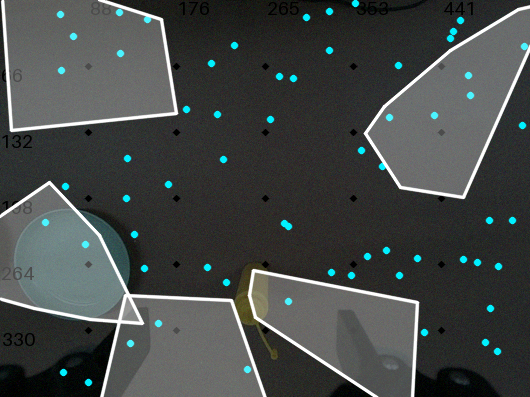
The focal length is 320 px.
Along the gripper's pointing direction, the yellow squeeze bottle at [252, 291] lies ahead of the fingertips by 263 mm.
